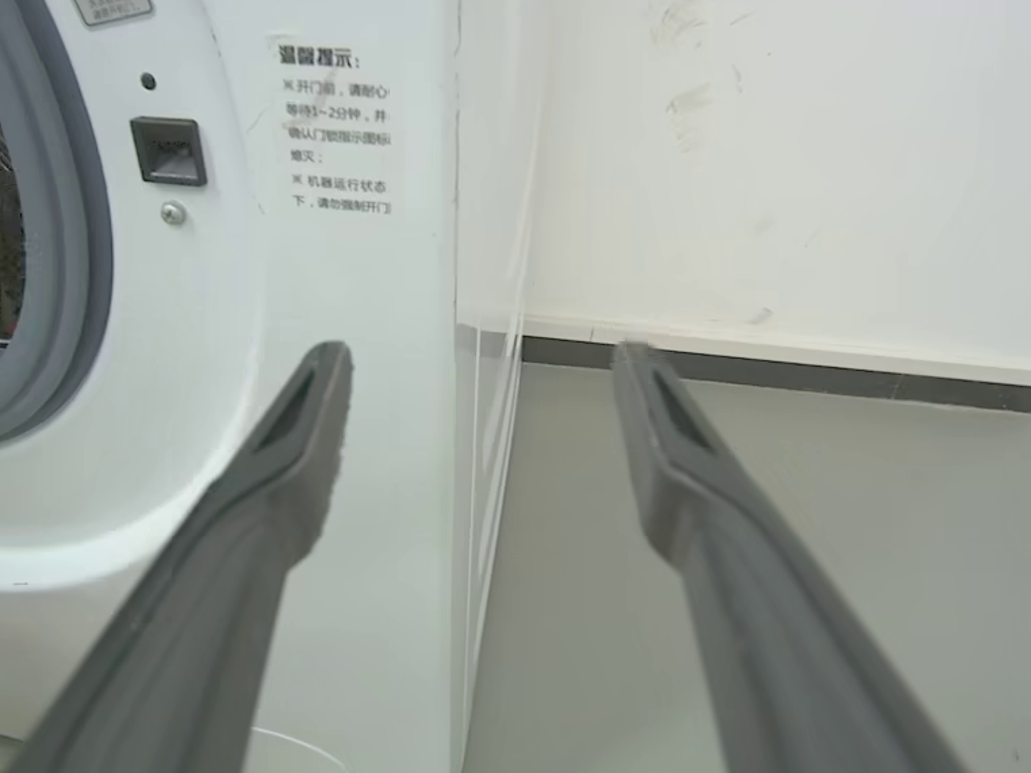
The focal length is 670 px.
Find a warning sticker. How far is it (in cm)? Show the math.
Location: (340, 142)
Endpoints: (330, 43), (346, 215)
Size in pixels = √((346 - 330)² + (215 - 43)²) = 173 px
Actual size ≈ 4.8 cm
Depth = focal length · actual size / size in pixels = 670 · 4.8 / 173 = 18.6 cm
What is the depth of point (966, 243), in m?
0.760
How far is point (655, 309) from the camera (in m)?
0.877
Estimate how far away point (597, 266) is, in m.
0.863
